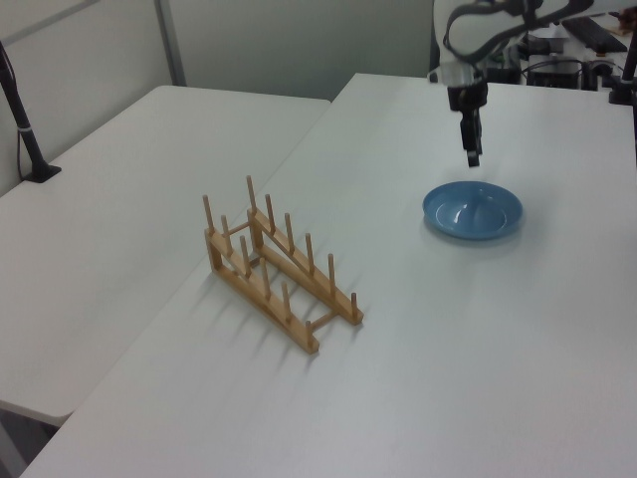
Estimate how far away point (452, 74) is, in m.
1.205
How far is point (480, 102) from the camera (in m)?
1.225
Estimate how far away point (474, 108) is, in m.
1.225
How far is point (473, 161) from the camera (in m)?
1.256
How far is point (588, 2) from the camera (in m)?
0.945
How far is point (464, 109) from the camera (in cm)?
122.9
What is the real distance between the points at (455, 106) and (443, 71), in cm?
7.4
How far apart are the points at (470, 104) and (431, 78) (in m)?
0.113
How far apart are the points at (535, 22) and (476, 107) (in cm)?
25.1
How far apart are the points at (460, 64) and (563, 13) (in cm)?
25.0
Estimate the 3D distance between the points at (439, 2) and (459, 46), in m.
0.147
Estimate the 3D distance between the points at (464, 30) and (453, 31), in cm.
2.2
